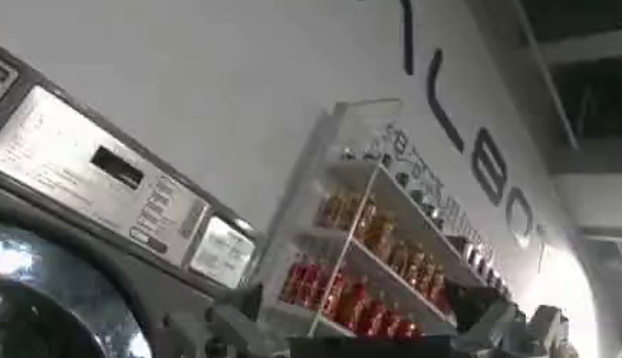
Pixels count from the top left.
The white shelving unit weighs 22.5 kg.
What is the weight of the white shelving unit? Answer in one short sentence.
The white shelving unit weighs 22.5 kg.

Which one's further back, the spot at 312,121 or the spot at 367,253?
The spot at 312,121.

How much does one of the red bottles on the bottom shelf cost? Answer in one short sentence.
I can't tell the price of the red bottles from this photo.

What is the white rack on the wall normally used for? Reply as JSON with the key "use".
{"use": "holding and displaying items"}

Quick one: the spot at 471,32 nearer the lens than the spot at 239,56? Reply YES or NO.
NO.

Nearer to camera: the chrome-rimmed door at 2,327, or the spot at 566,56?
The chrome-rimmed door at 2,327.

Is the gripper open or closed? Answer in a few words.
It is open.

